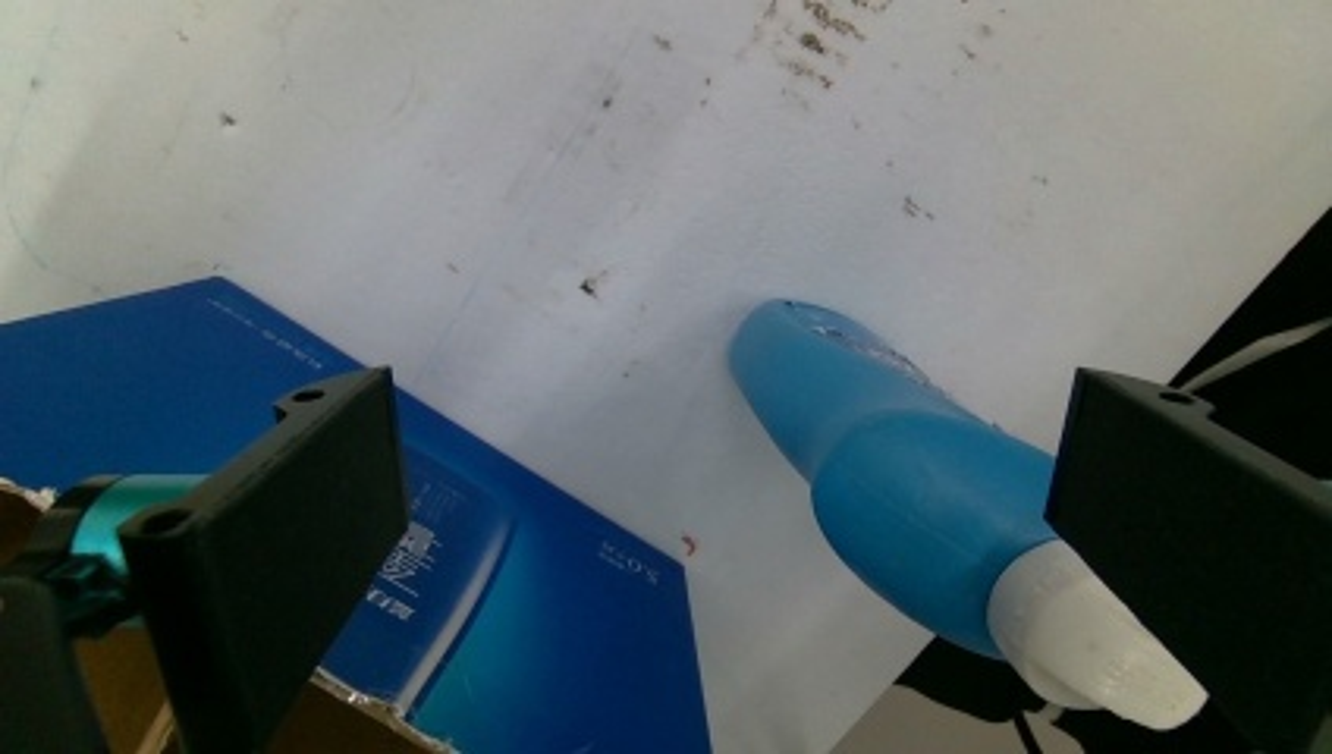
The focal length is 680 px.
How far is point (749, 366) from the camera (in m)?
0.264
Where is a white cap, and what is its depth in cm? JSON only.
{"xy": [1075, 642], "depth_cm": 13.1}
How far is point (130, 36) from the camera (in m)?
0.257
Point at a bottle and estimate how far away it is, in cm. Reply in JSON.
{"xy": [928, 485], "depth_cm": 15.4}
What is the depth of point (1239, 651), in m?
0.070
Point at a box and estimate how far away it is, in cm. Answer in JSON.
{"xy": [516, 642], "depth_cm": 21.0}
